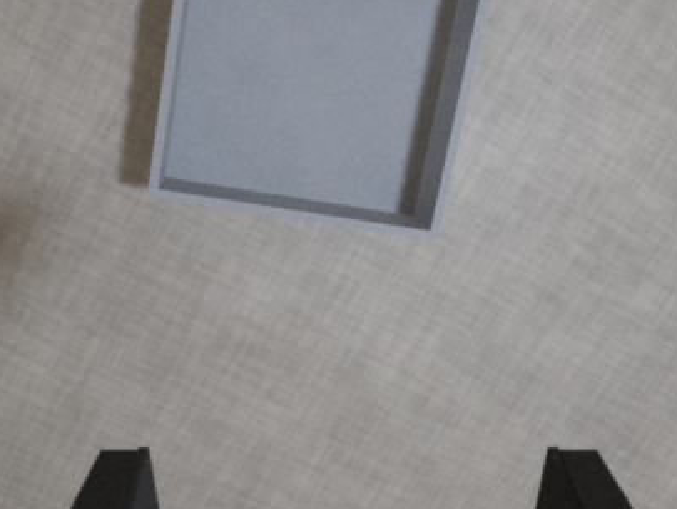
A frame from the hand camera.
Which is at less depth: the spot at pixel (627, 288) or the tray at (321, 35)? the tray at (321, 35)
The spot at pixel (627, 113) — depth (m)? around 0.389m
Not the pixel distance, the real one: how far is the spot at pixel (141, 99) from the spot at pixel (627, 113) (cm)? around 24.3cm
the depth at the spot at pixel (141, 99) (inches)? around 14.0in
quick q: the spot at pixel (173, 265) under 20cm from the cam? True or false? false
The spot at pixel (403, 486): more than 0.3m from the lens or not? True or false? true
